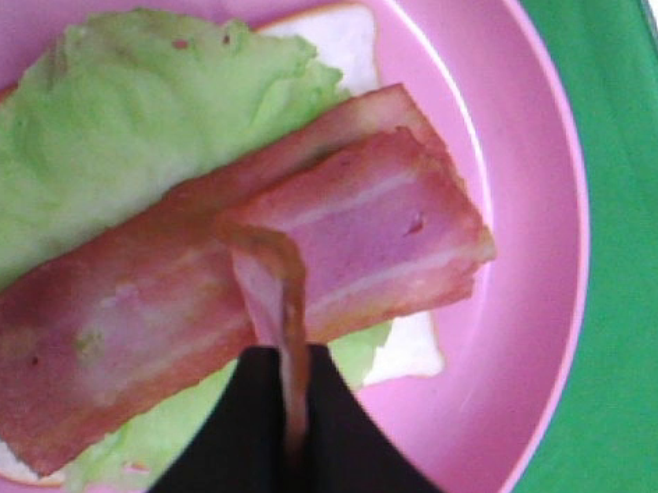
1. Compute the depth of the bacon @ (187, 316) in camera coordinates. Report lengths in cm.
15.9
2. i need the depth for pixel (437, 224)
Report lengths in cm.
17.7
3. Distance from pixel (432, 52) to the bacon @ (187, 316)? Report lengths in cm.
10.4
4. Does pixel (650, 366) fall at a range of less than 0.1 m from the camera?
No
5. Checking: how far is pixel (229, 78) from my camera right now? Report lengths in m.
0.161
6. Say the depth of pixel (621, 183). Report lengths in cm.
25.0
